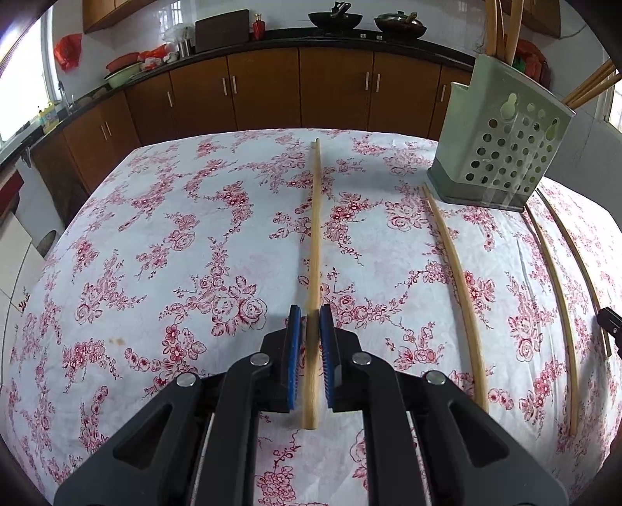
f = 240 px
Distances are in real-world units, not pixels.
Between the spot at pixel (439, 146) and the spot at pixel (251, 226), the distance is 0.197 metres.
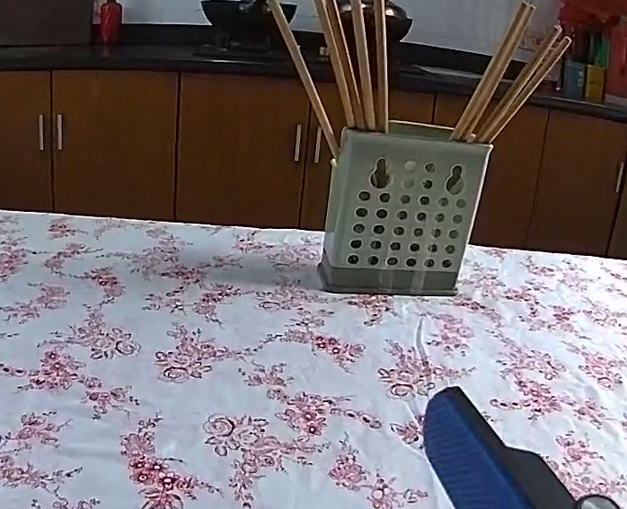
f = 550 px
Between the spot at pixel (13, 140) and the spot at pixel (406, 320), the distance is 1.479 metres.
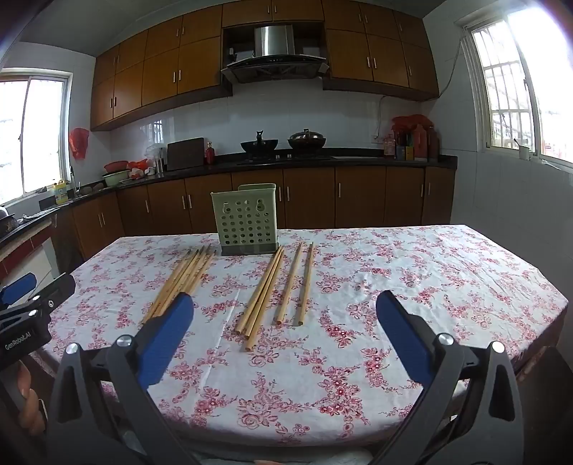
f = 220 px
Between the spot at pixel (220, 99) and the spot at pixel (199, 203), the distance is 1.137 metres.
